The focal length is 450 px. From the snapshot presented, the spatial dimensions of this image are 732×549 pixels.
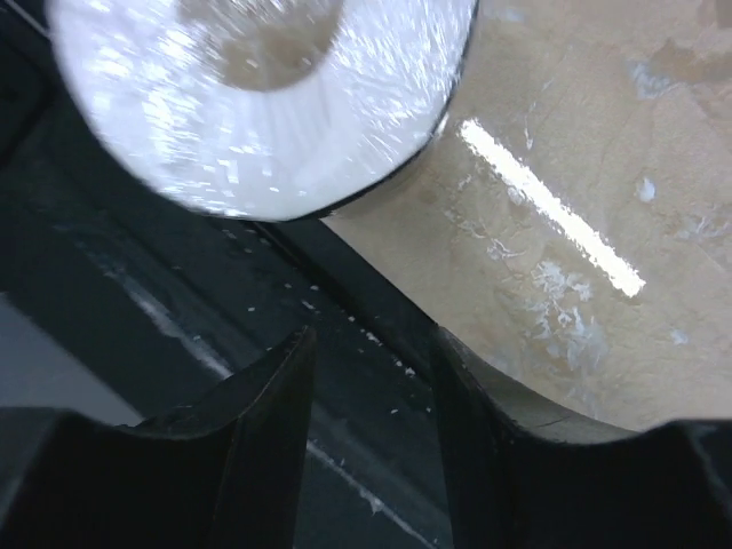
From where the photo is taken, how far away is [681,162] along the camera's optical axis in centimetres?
19.6

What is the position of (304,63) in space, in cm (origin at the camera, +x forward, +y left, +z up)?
(10.1, 1.6, 4.9)

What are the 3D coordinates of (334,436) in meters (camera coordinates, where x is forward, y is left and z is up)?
(0.220, 0.020, -0.076)

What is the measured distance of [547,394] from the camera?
0.216 meters

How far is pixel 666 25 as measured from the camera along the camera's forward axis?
0.188m

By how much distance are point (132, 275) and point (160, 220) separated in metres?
0.030

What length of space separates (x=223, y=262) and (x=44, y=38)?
0.129 metres

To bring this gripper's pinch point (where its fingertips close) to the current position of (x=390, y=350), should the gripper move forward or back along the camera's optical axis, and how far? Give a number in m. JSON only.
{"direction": "forward", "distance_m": 0.067}

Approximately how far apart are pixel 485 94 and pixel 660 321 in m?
0.132

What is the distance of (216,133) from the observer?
0.104 metres

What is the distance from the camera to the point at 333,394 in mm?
218

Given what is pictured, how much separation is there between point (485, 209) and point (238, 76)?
0.432 ft

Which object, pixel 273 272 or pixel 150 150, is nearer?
pixel 150 150

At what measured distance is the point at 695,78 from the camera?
190 mm

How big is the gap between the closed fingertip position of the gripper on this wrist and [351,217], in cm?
7.6

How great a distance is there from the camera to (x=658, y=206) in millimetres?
199

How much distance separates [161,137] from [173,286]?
125 millimetres

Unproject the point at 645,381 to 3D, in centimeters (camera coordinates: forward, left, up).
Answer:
(21.2, -12.9, -4.8)

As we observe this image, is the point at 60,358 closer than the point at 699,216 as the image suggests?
No

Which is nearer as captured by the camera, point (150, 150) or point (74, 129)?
point (150, 150)

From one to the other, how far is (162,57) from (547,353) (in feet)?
0.628

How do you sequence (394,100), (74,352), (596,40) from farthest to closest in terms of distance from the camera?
(74,352) > (596,40) > (394,100)

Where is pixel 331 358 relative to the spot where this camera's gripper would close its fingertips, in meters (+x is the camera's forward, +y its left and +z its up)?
(0.067, 0.020, -0.019)

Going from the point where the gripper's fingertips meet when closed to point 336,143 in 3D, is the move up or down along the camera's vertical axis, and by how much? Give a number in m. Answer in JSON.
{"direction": "up", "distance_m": 0.049}

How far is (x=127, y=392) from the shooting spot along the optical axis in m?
0.221

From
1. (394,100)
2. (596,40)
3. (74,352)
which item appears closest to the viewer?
(394,100)

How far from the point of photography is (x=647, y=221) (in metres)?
0.201
